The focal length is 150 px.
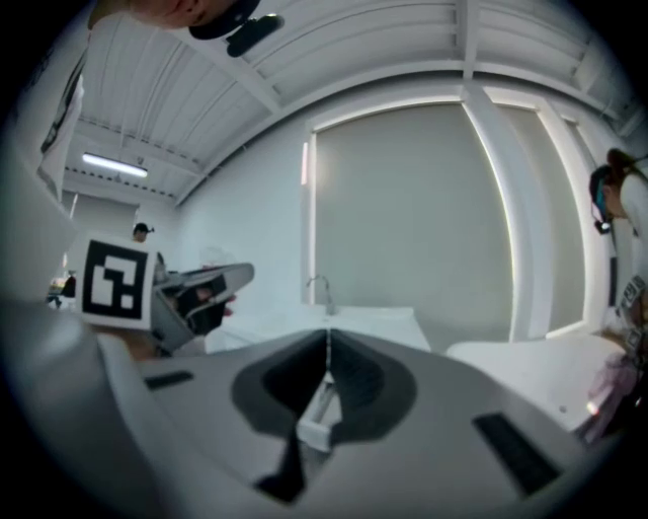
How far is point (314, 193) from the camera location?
1287 millimetres

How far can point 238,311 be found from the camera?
143.9 centimetres

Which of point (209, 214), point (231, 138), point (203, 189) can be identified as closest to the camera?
point (231, 138)

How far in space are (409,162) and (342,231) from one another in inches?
28.60

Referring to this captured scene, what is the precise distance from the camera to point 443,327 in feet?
2.585

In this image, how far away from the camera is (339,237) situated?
3.782ft

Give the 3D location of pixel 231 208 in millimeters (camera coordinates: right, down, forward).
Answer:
(-1154, -596, 1656)

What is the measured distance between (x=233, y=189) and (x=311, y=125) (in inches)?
47.72

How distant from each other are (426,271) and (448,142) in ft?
3.228

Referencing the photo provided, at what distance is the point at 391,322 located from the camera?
689mm

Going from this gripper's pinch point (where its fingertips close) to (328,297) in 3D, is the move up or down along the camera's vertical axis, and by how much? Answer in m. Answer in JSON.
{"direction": "down", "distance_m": 0.201}

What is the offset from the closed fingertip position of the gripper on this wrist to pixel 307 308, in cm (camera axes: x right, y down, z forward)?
(-11.7, 30.1, 90.0)

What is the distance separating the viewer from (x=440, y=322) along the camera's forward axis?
0.800m

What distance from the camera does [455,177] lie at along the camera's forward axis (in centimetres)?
78.5

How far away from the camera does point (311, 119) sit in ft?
3.981

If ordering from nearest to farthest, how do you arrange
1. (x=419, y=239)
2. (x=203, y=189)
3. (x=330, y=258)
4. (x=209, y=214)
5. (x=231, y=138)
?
(x=419, y=239)
(x=330, y=258)
(x=231, y=138)
(x=209, y=214)
(x=203, y=189)

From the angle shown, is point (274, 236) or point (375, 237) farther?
point (274, 236)

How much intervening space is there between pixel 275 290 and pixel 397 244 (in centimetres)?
98.6

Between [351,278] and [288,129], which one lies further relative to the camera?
[288,129]

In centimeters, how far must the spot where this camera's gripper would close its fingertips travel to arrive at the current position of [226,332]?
89.0

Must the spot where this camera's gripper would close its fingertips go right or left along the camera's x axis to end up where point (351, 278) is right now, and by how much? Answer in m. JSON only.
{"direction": "right", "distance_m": 0.198}

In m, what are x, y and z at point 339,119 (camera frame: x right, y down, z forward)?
(0.138, -1.341, 1.186)

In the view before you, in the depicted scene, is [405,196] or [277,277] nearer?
[405,196]

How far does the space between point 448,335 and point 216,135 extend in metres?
3.262

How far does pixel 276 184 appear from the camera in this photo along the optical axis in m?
1.309

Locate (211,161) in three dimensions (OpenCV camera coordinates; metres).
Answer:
(-1.839, -1.531, 1.878)

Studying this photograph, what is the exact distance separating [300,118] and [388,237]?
60.72 inches
